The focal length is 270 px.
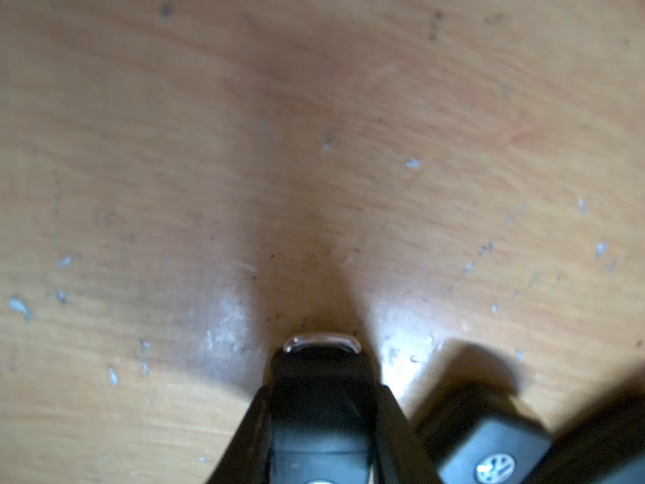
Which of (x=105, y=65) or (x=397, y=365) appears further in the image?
(x=397, y=365)

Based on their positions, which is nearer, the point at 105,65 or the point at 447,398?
the point at 105,65

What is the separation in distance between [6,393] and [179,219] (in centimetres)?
8.6

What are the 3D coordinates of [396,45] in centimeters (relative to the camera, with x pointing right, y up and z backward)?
(1.8, 4.4, -6.5)

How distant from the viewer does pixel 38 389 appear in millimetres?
88

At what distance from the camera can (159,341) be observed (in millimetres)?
85

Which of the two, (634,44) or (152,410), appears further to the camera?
(152,410)

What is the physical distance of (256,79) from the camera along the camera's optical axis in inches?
2.58

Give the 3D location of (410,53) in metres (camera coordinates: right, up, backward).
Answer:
(0.021, 0.042, -0.066)

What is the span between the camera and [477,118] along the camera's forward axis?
2.81 inches

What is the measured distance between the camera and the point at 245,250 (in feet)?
0.256

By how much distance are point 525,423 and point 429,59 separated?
10.8cm

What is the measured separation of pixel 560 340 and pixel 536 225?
0.142 feet

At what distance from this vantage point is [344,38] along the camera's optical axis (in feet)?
0.210

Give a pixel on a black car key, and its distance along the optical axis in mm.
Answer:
(321, 402), 74 mm

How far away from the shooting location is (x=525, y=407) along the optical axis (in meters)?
0.096

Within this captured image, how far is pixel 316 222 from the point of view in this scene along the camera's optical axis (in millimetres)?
77

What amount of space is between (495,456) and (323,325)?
0.071m
